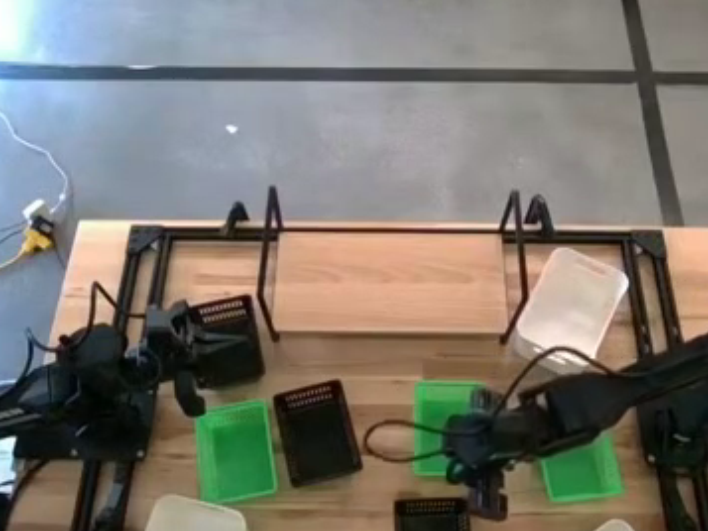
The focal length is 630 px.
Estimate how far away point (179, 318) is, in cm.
92.1
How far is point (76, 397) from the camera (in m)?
0.836
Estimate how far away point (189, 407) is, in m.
0.840
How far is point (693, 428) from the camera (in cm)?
88.4
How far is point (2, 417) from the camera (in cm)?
85.9
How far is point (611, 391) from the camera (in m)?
0.706
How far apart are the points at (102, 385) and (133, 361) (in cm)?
5.4
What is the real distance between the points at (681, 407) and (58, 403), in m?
0.861
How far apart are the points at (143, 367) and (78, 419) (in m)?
0.138
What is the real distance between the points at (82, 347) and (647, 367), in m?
0.680
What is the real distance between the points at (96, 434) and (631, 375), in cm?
75.7
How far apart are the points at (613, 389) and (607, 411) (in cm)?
2.6
